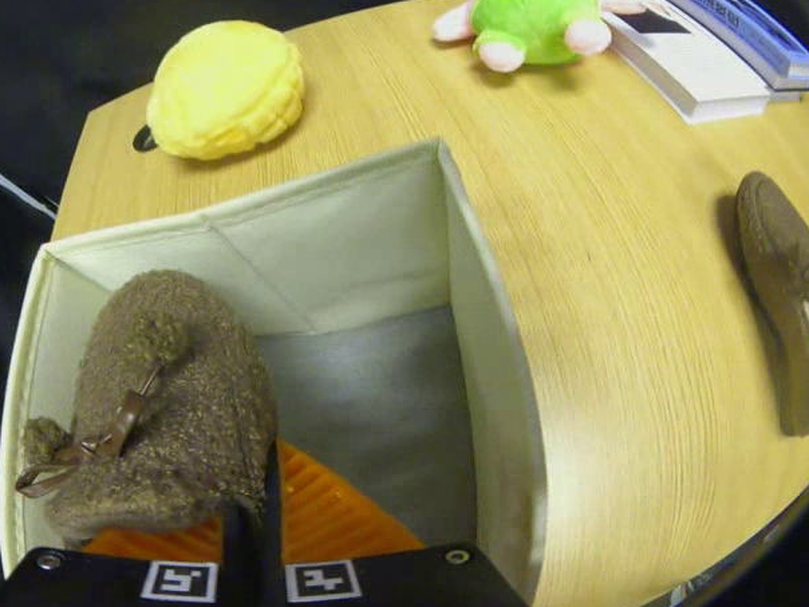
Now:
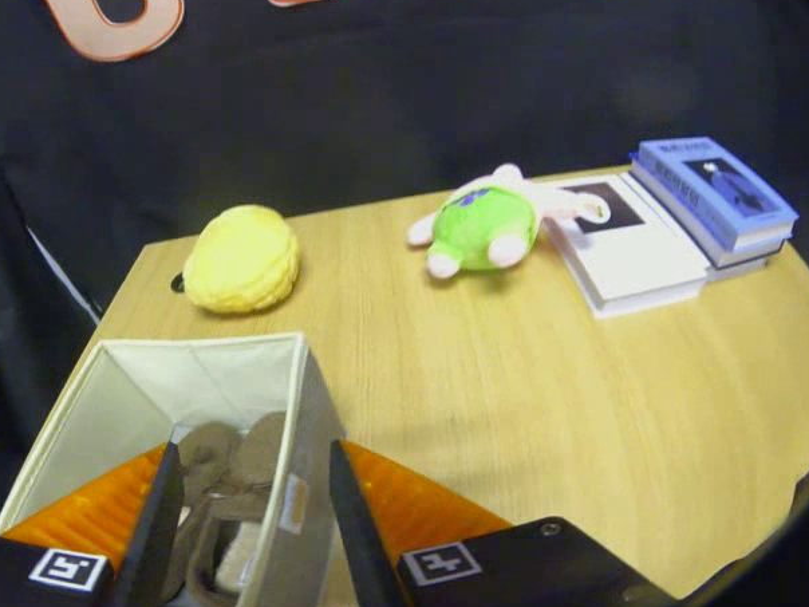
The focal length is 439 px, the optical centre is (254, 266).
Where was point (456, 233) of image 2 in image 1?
[512, 19]
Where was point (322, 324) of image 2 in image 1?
[359, 145]
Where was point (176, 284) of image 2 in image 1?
[140, 141]
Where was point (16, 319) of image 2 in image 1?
out of view
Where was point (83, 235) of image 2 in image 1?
[14, 127]
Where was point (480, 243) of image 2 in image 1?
[549, 27]
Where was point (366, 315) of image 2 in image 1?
[419, 130]
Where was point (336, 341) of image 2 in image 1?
hidden
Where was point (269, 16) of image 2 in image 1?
out of view
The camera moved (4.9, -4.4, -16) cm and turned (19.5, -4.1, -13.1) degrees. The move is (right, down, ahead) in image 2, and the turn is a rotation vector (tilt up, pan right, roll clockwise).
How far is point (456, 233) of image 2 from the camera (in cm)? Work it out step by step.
Same point in image 1: (512, 19)
Lens distortion: too large to triangulate
Depth ≈ 47.1 cm
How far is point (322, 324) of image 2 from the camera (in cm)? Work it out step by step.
Same point in image 1: (359, 145)
Lens distortion: too large to triangulate
Depth ≈ 53.2 cm
